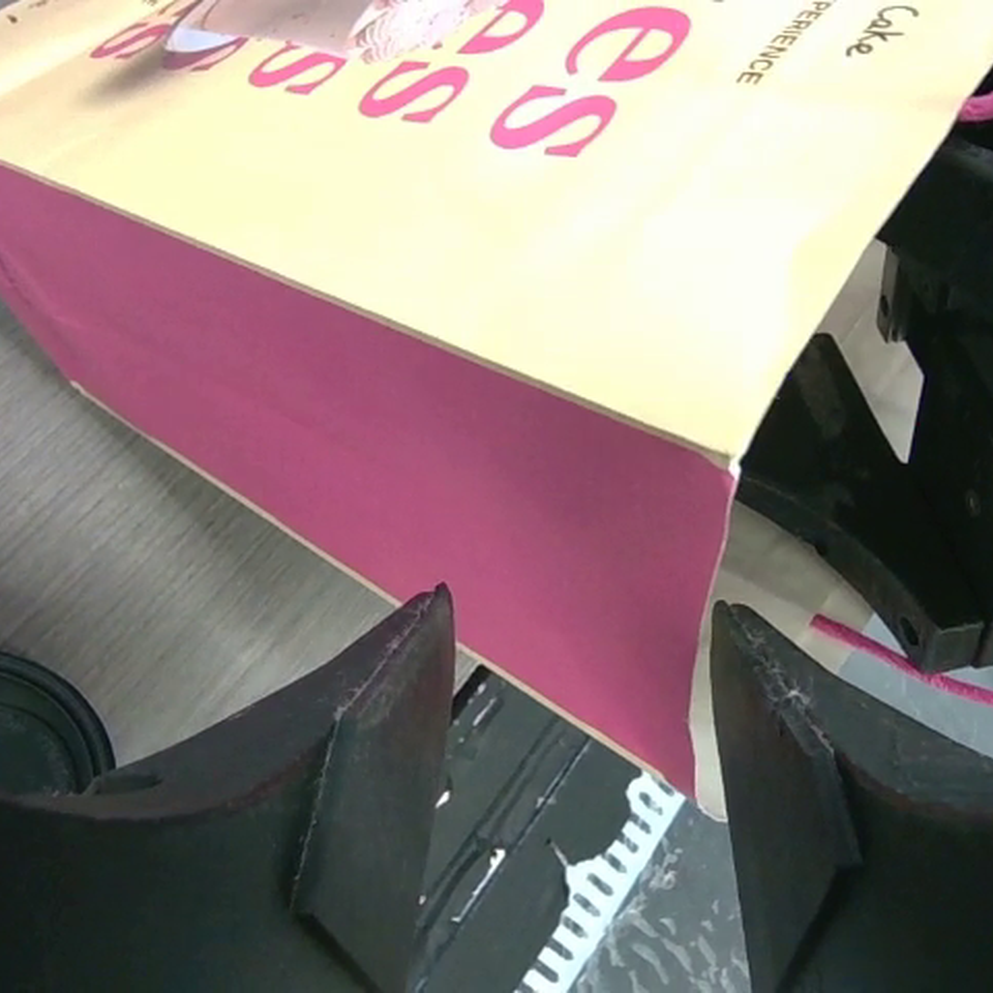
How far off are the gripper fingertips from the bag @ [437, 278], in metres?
0.058 metres

